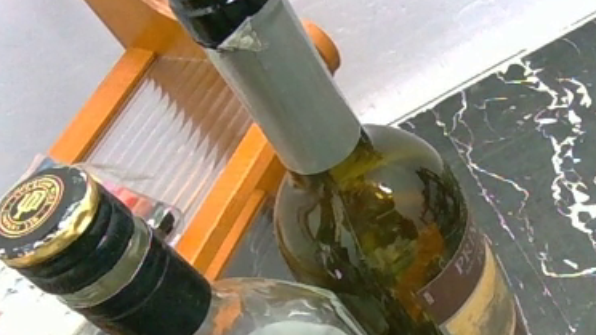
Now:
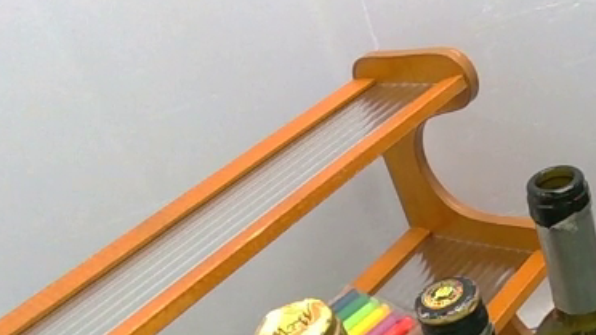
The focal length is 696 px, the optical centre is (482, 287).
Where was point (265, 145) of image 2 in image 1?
out of view
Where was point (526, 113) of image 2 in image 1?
out of view
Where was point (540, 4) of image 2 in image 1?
out of view
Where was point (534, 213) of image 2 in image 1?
[187, 25]
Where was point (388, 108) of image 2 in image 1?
out of view
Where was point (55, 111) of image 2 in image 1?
out of view
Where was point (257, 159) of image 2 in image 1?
out of view
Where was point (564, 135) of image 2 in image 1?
out of view
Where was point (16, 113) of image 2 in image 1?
out of view
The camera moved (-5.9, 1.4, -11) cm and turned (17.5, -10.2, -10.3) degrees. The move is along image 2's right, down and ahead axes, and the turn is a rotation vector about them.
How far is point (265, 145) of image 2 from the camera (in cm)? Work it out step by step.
Match in image 1: out of view, so can't triangulate
Estimated depth ≈ 45.1 cm
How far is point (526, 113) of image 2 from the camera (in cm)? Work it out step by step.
Match in image 1: out of view, so can't triangulate
Estimated depth ≈ 60.4 cm
